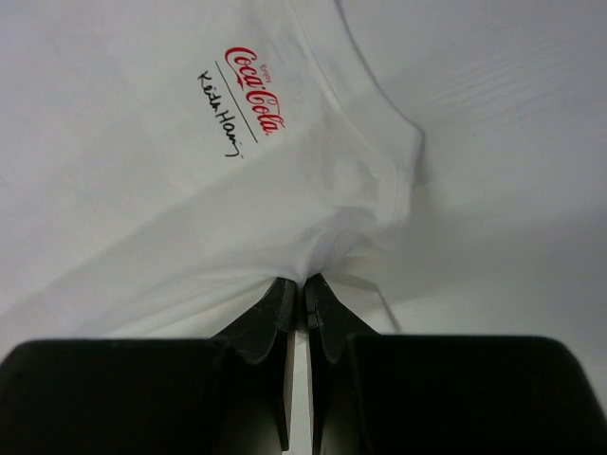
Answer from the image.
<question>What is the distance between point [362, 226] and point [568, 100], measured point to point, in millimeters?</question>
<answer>Estimated: 133 millimeters.</answer>
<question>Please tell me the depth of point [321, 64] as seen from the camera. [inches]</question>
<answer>Estimated at 9.2 inches.</answer>
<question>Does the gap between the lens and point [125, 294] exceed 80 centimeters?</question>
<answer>No</answer>
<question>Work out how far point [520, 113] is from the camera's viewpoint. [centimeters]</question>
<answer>Around 20.7 centimeters.</answer>
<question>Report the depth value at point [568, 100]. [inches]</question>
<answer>It's roughly 7.8 inches from the lens.</answer>
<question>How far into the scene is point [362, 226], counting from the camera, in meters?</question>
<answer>The depth is 0.249 meters.</answer>
